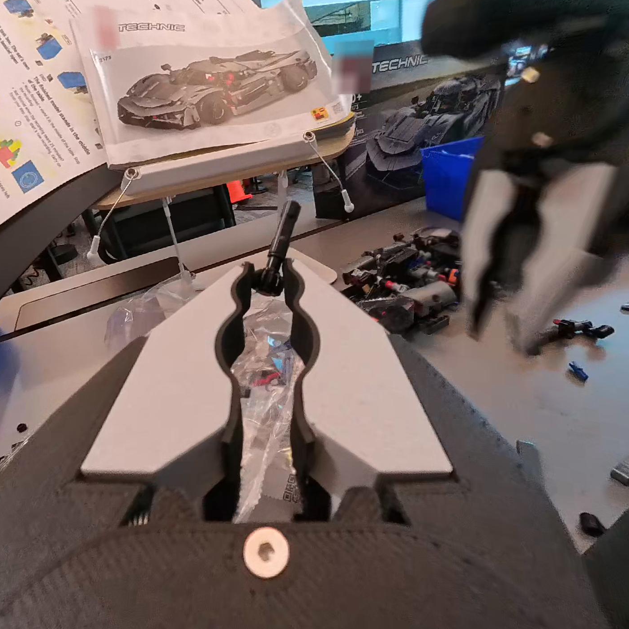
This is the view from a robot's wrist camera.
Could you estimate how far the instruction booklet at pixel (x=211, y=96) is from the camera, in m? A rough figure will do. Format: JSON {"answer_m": 0.37}
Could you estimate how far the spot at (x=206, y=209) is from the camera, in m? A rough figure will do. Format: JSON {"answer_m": 1.40}
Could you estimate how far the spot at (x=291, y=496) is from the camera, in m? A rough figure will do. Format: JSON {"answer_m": 0.23}
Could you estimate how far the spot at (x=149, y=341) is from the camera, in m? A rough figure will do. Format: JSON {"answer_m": 0.09}
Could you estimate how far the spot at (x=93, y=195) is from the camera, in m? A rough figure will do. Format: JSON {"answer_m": 0.33}
